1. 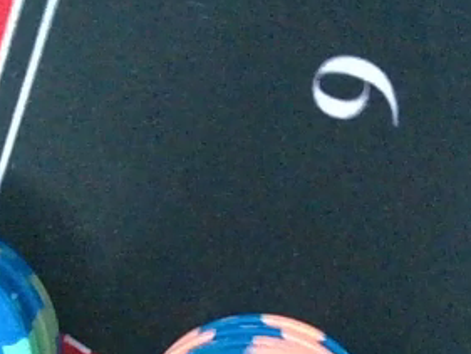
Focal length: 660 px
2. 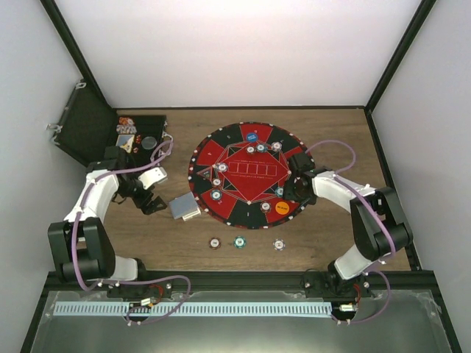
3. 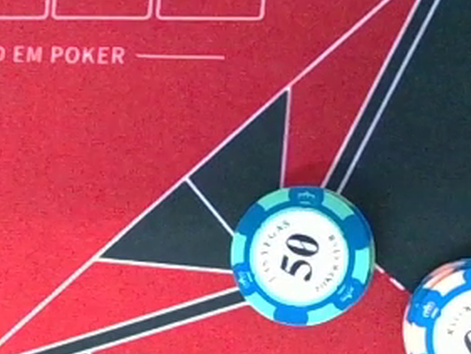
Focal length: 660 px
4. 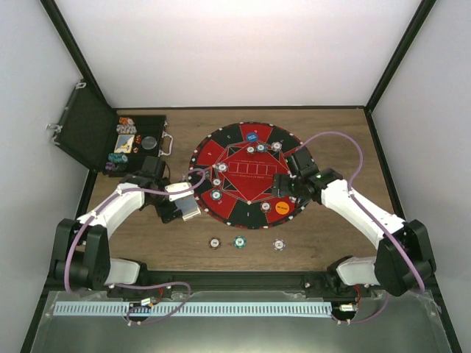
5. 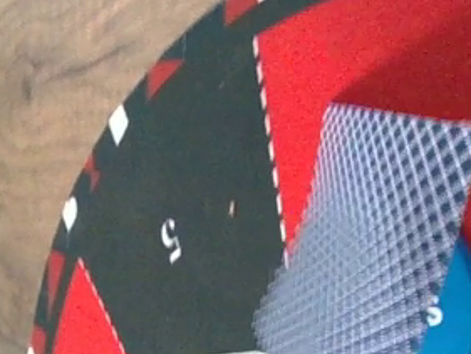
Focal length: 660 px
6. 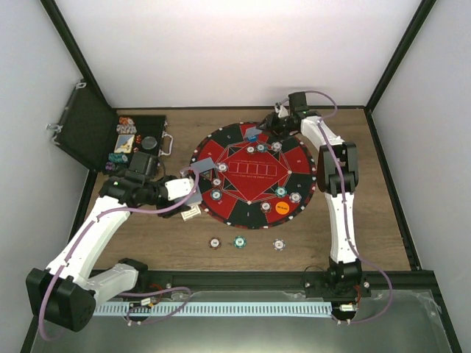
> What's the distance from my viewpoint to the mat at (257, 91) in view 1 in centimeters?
10.1 centimetres
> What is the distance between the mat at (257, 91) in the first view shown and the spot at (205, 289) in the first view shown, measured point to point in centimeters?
3.2 centimetres
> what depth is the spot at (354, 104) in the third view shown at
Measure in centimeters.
20.2 centimetres
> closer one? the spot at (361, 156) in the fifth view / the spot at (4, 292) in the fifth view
the spot at (361, 156) in the fifth view
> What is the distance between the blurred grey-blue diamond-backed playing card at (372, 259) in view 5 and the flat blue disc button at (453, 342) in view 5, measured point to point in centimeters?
2.6 centimetres
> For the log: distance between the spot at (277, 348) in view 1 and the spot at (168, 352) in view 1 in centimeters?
1.9 centimetres
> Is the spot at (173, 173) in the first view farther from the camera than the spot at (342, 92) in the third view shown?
nope
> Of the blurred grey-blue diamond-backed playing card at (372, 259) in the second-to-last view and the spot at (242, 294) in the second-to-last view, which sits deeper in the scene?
the spot at (242, 294) in the second-to-last view
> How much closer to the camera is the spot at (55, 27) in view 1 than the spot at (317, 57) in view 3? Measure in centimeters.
10.4 centimetres
